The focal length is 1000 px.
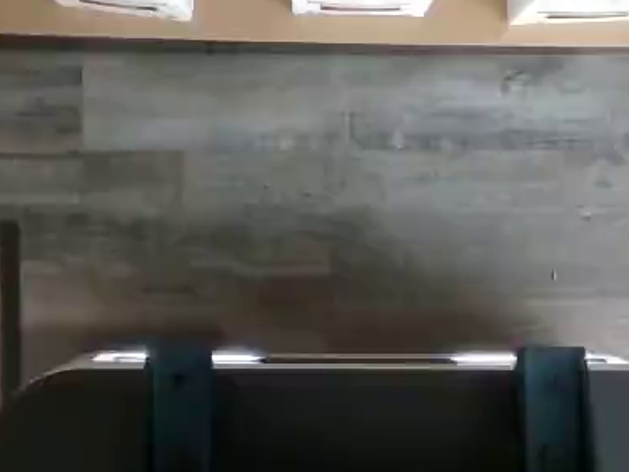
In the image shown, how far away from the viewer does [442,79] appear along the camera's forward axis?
0.993 m

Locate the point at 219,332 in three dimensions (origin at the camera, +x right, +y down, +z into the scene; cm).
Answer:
(-9.4, 9.6, 99.4)

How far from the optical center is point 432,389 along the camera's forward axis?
2.070ft

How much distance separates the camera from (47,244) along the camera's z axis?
3.262 feet

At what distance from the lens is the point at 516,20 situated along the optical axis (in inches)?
35.19

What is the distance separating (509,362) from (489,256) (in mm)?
347

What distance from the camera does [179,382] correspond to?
61.5 centimetres

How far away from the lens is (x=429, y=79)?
99.4 centimetres

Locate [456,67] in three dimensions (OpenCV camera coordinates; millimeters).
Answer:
(140, -166, 994)

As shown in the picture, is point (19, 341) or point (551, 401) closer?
point (551, 401)

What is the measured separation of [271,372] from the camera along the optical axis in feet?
2.077

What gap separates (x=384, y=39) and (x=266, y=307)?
0.284 m

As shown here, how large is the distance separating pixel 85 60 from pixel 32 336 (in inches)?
10.98

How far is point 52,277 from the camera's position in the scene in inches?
39.18

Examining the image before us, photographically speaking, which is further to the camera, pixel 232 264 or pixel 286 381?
pixel 232 264

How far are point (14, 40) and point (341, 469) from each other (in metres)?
0.589

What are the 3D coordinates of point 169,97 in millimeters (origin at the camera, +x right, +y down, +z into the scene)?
(-144, -138, 994)

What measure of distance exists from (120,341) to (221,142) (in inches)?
8.71

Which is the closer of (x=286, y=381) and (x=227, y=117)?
(x=286, y=381)

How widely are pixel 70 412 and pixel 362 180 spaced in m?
0.436

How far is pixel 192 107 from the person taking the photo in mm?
994
